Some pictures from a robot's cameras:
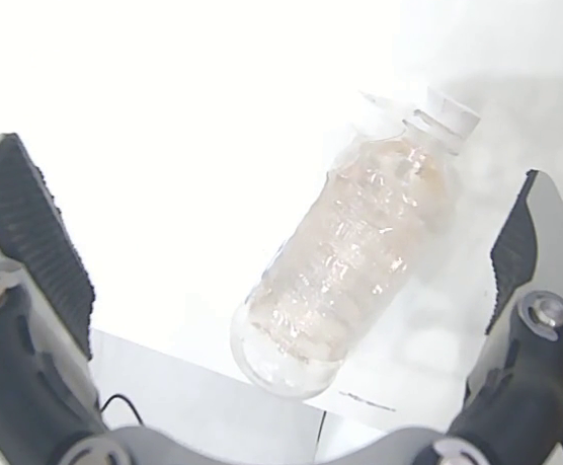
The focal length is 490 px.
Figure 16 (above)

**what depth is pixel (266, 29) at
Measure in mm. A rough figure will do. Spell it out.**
two hundred sixty-seven millimetres

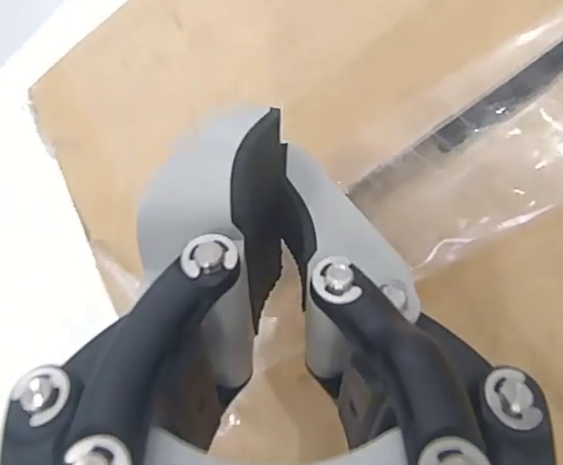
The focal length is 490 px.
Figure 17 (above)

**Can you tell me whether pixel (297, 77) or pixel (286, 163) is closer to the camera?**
pixel (286, 163)

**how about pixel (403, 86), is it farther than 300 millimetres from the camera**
no

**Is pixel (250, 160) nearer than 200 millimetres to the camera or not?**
yes

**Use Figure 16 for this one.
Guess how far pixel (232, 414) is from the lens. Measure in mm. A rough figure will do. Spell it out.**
one thousand one hundred seventy-two millimetres

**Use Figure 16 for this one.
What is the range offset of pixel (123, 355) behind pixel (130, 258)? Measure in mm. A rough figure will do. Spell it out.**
eight hundred sixty millimetres

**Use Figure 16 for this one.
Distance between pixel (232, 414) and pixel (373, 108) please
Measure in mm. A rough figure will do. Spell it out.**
one thousand thirty-seven millimetres

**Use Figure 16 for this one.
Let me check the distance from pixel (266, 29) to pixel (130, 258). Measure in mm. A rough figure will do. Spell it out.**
one hundred eighty-seven millimetres

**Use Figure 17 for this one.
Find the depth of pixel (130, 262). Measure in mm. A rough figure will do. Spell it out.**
one hundred seventy-six millimetres

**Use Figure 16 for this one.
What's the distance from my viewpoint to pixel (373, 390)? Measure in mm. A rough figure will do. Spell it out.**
three hundred thirty millimetres

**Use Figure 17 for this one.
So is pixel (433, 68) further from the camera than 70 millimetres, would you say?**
yes

